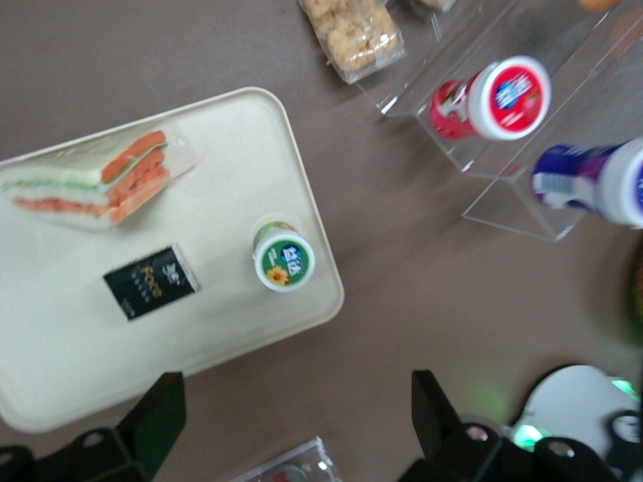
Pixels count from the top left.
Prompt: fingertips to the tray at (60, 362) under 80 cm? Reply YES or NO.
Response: YES

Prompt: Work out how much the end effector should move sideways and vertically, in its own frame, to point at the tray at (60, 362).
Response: left by 27.3 cm / down by 10.6 cm

